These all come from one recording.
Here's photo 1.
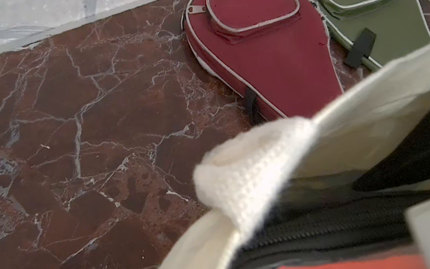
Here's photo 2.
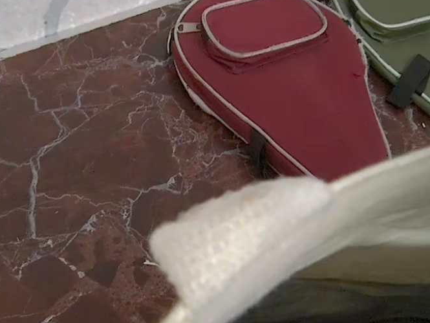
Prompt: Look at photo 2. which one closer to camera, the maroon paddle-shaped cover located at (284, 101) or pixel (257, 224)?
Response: pixel (257, 224)

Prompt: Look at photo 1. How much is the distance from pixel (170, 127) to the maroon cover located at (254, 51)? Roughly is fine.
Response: around 156 mm

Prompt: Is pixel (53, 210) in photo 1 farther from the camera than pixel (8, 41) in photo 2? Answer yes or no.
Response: no

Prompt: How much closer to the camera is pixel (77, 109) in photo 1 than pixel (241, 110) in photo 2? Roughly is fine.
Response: 72 mm

